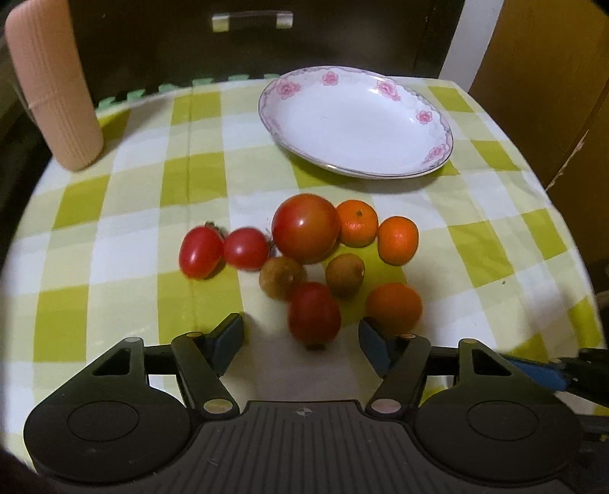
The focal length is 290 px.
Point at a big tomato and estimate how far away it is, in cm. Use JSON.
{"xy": [305, 228], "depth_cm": 16.2}
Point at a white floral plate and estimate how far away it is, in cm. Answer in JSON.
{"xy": [356, 121], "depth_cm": 26.3}
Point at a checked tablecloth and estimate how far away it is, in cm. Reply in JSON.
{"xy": [126, 265], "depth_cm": 17.2}
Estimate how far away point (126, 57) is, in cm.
23.6
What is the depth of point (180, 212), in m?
0.20
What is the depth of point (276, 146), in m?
0.24
